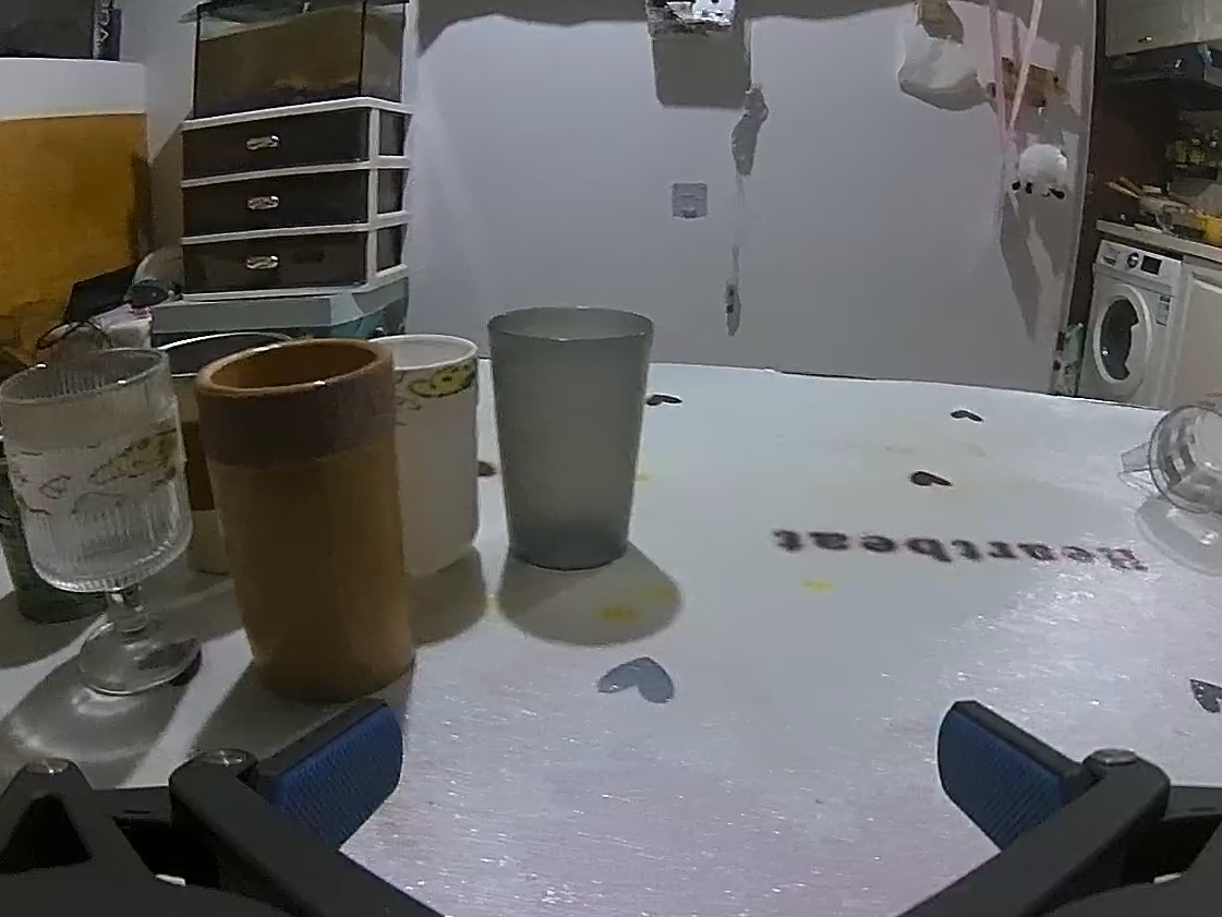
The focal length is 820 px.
(1) Estimate the actual length of the grey tumbler. (in m) Leave out the unit.
Solution: 0.124
(2) Ignore everything else; how wide is the grey tumbler? (in m) Leave out the unit.
Solution: 0.064
(3) Work out which of the white mug and the brown cylinder cup is closer to the camera.
Solution: brown cylinder cup
